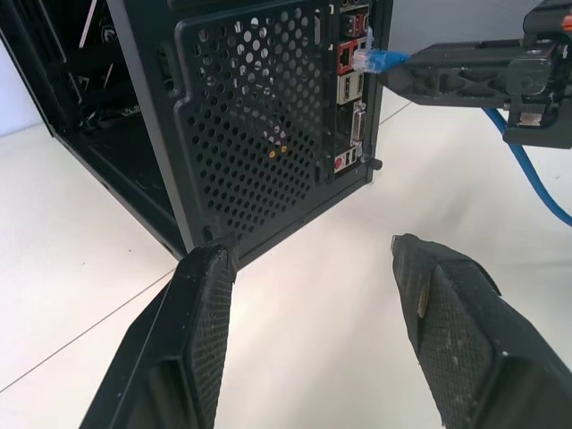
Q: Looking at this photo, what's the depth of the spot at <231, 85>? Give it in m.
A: 0.194 metres
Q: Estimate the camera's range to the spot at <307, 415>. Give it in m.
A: 0.181 metres
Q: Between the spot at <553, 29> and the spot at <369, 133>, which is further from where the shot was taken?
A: the spot at <369, 133>
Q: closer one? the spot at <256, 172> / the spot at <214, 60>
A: the spot at <214, 60>
